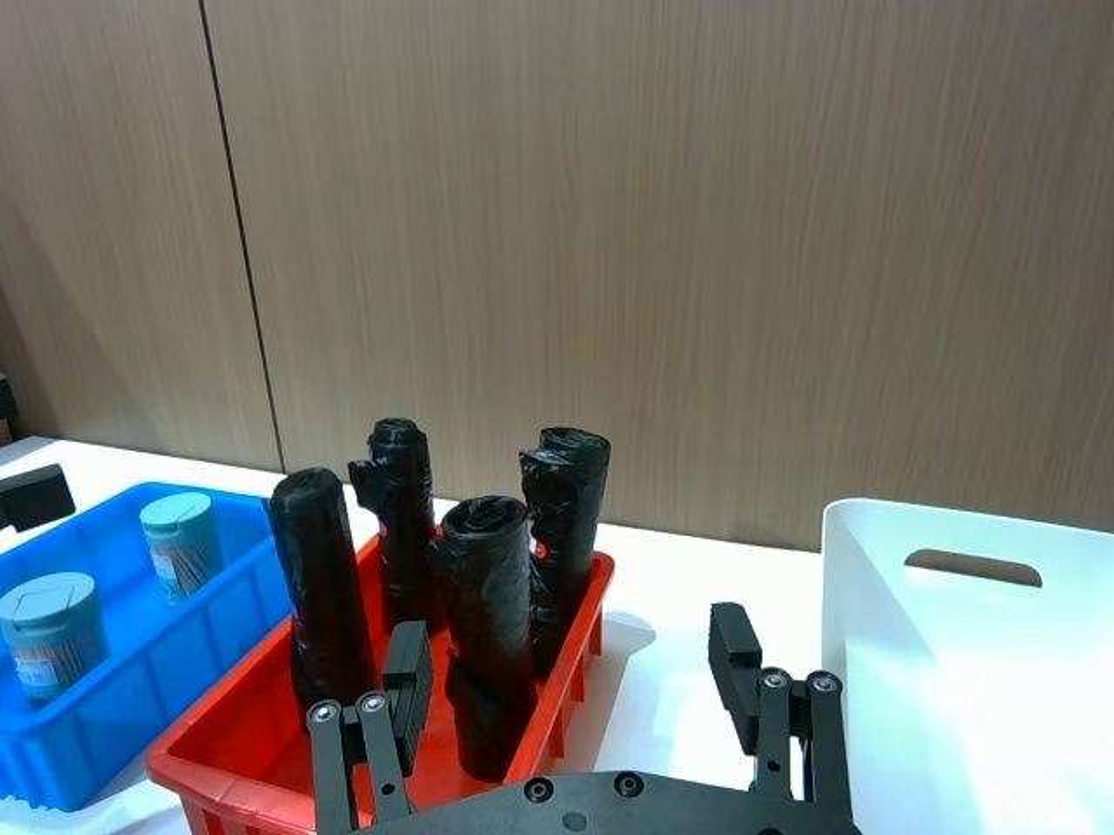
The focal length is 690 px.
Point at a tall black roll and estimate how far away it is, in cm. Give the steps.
Position in the image: (481, 555)
Opposite edges: (453, 640), (528, 636)
Span in the image = sqrt((528 - 453)^2 + (640 - 636)^2) = 75 px
Physical span ≈ 3.9 cm
Distance = focal length * physical span / span in the image = 690 * 3.9 / 75 = 35.9 cm
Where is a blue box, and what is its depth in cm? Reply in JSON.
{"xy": [63, 747], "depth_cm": 36.3}
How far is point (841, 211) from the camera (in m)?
0.51
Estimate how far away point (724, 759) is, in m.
0.41
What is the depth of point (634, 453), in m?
0.63
